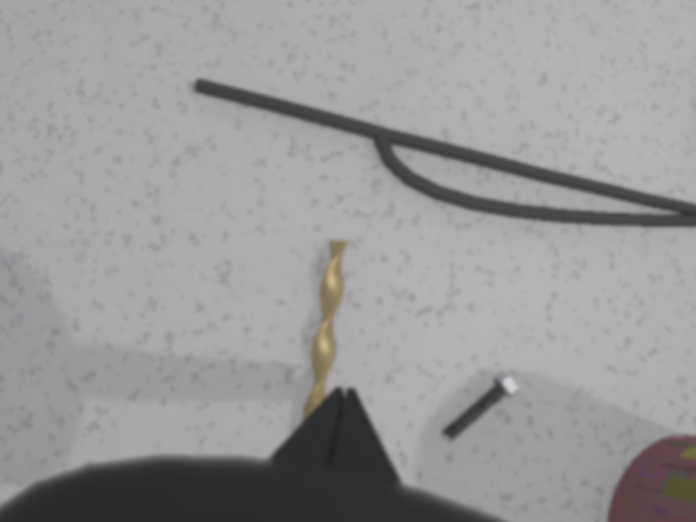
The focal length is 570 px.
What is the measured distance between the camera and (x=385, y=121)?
21.9cm

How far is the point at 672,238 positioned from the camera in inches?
8.71

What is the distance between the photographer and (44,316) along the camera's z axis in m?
0.190

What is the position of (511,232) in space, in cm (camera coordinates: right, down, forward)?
(6.4, -1.1, 21.4)

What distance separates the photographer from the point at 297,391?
0.194 metres

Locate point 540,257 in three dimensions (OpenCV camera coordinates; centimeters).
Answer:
(7.5, -0.1, 21.3)

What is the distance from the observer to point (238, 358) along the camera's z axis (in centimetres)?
19.5

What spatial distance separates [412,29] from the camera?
9.02 inches

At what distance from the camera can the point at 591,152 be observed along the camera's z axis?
22.6 cm

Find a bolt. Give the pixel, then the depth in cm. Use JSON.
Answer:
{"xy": [480, 406], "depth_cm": 19.1}

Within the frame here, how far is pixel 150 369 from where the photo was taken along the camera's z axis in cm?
19.0
